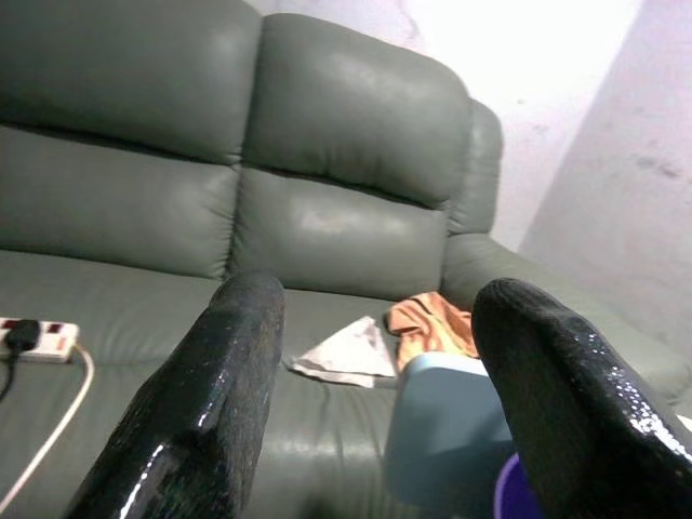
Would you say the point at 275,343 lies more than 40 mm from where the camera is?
yep

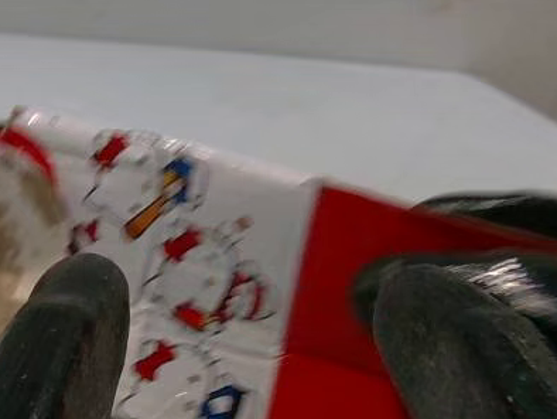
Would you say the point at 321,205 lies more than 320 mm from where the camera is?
nope

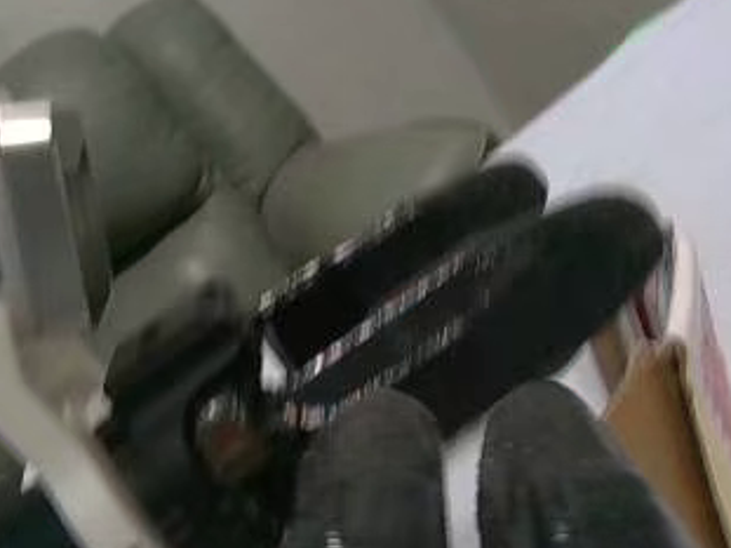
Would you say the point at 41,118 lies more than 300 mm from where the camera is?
nope

